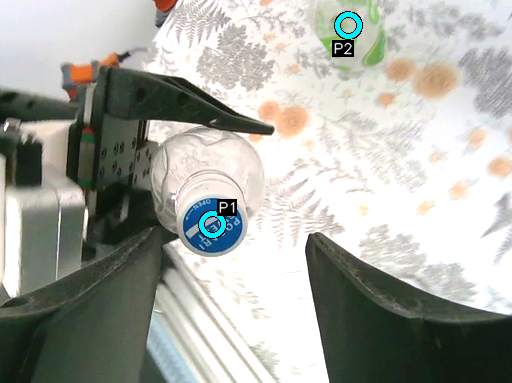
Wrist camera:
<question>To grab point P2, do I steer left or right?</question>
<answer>Right</answer>
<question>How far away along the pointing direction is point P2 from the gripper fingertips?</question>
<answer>Approx. 10.8 inches</answer>
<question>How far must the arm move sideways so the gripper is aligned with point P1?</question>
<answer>Left 0.3 inches</answer>
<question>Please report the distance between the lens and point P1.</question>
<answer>Approx. 5.6 inches</answer>
